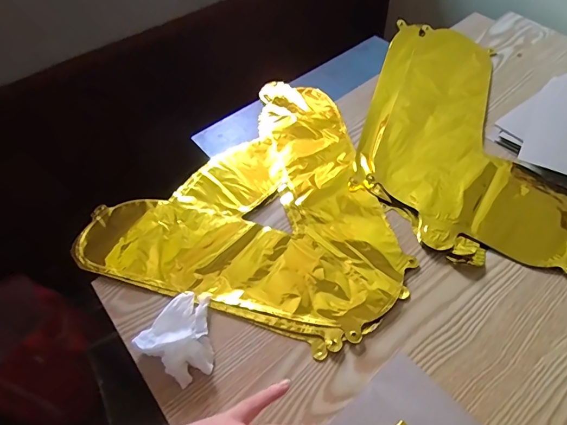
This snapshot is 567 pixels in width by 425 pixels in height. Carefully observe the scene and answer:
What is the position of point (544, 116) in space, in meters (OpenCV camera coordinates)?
(0.357, -0.132, 0.535)

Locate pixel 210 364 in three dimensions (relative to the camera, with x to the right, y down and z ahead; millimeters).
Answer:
(-69, 143, 370)

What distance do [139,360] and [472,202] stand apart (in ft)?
1.354

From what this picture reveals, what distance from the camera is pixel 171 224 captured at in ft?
1.577

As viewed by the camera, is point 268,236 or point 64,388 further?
point 64,388

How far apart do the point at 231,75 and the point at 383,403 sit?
0.897 meters

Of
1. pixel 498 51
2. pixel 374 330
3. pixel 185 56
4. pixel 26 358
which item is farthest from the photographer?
pixel 185 56

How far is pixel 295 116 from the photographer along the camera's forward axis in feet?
1.894

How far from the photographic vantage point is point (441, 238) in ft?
1.450

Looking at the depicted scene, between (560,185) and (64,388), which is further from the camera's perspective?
(64,388)

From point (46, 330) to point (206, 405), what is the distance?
620 millimetres

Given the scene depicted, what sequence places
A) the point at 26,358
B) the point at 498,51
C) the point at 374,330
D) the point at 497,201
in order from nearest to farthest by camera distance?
the point at 374,330 < the point at 497,201 < the point at 498,51 < the point at 26,358

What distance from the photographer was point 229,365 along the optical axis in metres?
0.381

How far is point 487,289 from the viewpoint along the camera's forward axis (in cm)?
41.2

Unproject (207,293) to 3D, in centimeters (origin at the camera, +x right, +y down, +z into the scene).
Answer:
(-8.1, 8.7, 41.7)

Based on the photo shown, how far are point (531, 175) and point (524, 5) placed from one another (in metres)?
0.577

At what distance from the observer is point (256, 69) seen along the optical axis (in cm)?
105.9

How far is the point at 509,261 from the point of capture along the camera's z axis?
1.408ft

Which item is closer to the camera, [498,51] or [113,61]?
[498,51]

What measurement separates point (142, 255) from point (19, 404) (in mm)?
640

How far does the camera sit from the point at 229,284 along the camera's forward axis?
42.5 cm

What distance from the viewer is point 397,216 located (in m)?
0.472

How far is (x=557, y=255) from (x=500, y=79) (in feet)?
1.039
